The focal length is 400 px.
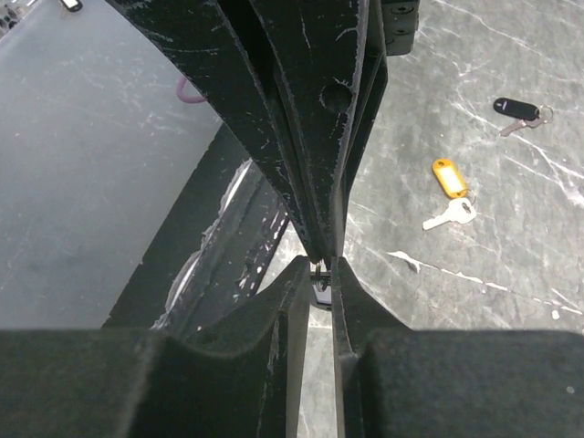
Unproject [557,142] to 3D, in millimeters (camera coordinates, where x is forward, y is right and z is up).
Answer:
(388, 279, 80)

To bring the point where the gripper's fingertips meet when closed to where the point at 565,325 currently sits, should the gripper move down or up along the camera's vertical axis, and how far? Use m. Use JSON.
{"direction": "down", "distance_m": 0.072}

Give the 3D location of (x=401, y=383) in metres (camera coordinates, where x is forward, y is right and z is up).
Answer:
(0.030, 0.008, -0.013)

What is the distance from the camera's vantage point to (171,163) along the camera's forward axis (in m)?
0.450

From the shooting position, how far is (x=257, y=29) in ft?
0.285

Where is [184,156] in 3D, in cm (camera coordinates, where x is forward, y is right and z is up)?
(45.2, -11.7, 6.9)

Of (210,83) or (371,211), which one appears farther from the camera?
(371,211)

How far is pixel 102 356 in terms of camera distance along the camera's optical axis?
0.112 ft

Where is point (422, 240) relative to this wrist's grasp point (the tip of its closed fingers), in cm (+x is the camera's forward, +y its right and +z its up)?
(21.7, 11.5, -0.2)

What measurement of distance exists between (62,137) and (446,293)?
1.526 ft

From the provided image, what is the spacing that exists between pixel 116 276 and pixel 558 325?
15.92 inches

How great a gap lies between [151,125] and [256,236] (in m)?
0.200

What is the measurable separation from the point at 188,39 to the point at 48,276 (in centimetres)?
40.3

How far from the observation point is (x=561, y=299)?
321mm

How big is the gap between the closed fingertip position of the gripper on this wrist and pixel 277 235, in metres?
0.246

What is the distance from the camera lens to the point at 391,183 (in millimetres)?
399

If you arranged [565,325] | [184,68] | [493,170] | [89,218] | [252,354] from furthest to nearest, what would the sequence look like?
[89,218] → [493,170] → [565,325] → [184,68] → [252,354]

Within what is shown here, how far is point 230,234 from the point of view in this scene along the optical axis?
0.400 m

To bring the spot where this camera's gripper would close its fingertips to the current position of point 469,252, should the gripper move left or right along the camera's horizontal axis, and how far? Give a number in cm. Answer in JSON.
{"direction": "right", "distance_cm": 15.5}

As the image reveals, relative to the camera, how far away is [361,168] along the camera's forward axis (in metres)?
0.415

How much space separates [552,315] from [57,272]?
46.3cm

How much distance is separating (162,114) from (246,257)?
218mm

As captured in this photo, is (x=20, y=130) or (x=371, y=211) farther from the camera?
(x=20, y=130)

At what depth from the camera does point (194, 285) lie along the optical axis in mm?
382

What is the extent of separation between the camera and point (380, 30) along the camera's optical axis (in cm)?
11.2

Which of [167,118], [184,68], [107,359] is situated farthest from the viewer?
[167,118]

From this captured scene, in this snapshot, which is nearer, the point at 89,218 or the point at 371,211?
the point at 371,211
